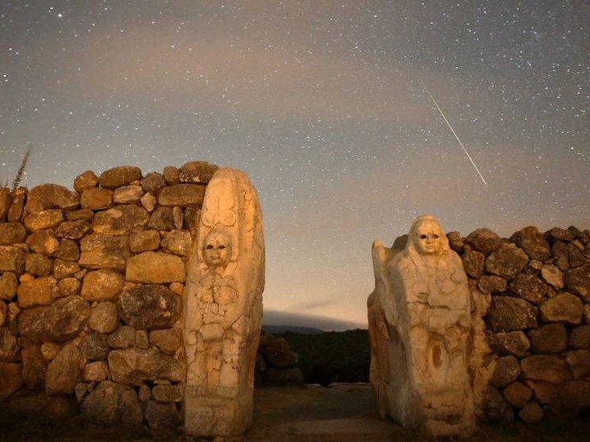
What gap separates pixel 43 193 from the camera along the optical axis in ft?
22.7

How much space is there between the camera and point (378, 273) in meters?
7.14

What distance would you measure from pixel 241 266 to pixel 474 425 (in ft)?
11.1

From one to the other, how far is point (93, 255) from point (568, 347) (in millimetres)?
6404

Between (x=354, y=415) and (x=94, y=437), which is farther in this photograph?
(x=354, y=415)

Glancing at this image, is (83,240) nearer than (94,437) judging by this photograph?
No

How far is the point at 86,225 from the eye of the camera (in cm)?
680

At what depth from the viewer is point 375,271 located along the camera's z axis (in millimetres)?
7272

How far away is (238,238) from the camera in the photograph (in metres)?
6.37

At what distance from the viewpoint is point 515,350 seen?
6.72 metres

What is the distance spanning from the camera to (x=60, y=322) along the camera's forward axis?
21.0 ft

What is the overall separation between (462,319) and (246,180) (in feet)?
10.8

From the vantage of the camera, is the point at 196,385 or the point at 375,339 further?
the point at 375,339

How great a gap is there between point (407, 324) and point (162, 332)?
3.04 m

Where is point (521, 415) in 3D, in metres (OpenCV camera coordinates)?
(2.91, 2.50, 6.58)

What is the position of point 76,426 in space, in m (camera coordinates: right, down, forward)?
(-2.59, 2.44, 5.96)

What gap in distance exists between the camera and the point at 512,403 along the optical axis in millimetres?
6644

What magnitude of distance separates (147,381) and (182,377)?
0.46 m

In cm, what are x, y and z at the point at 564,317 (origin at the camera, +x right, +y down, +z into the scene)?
(356, 128, 679)

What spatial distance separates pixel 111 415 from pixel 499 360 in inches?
196

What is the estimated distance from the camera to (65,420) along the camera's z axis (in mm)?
6036
